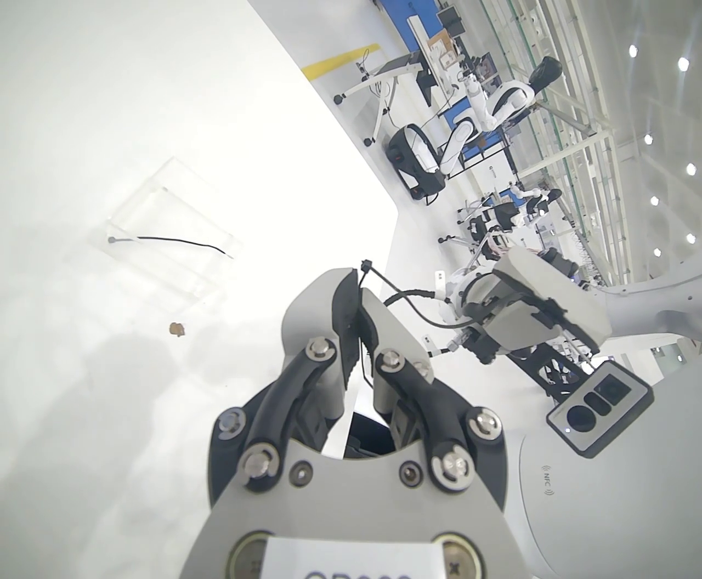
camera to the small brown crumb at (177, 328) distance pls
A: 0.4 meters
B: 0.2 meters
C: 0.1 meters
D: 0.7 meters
B
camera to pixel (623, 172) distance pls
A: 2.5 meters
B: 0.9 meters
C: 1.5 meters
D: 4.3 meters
D
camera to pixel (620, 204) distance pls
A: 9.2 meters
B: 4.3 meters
B
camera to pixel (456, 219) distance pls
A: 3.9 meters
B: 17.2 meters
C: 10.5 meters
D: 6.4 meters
A
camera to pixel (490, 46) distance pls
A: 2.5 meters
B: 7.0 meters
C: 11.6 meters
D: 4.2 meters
D
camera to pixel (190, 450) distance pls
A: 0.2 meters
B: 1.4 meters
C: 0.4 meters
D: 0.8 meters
A
